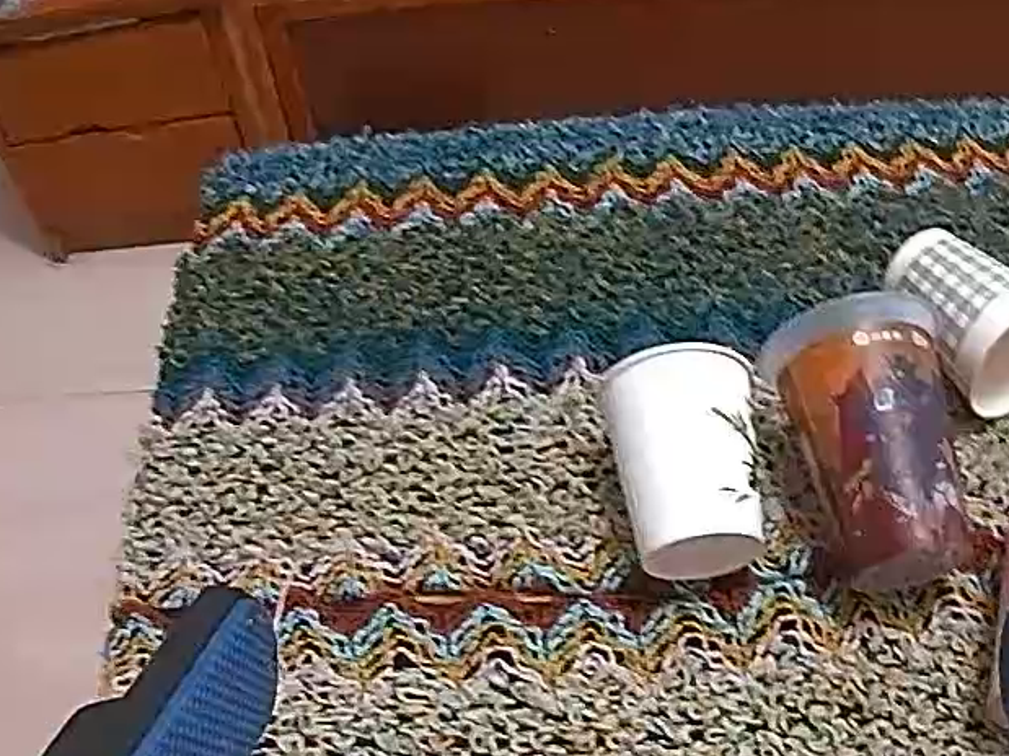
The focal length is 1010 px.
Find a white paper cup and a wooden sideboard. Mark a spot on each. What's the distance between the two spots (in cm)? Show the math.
White paper cup: at (674, 403), depth ~ 42.1 cm
Wooden sideboard: at (167, 49), depth ~ 123.3 cm
Offset in the image plane ~ 76.9 cm
Depth offset = 123.3 - 42.1 = 81.2 cm
Distance = sqrt(offset in the image plane**2 + depth offset**2) = sqrt(76.9**2 + 81.2**2) = 111.8 cm
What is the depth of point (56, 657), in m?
1.063
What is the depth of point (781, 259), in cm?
56.3
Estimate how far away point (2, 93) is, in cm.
123.8
